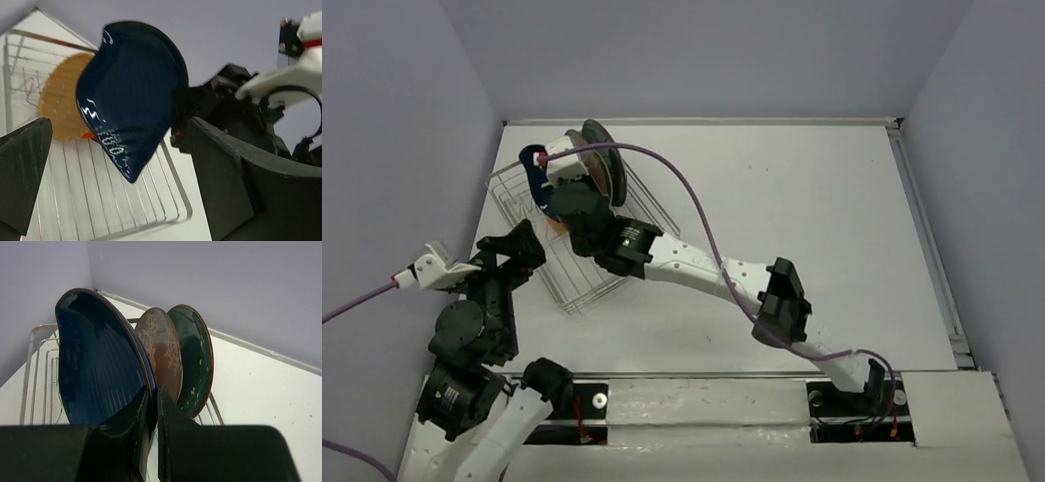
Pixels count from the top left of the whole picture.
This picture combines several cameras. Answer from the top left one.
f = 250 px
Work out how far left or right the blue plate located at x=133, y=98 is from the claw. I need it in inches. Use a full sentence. To be in line with the blue plate located at x=133, y=98, the fingertips should slide 0.5 inches to the right.
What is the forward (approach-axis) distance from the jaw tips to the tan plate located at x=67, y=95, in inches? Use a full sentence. Along the gripper's pointing direction, the tan plate located at x=67, y=95 lies ahead of the fingertips by 8.7 inches.
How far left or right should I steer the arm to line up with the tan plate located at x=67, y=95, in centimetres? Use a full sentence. In the left-right direction, the tan plate located at x=67, y=95 is displaced from the claw by 11.3 centimetres to the left.
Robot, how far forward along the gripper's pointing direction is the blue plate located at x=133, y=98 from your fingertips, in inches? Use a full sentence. The approach-axis offset between the TCP and the blue plate located at x=133, y=98 is 5.0 inches.
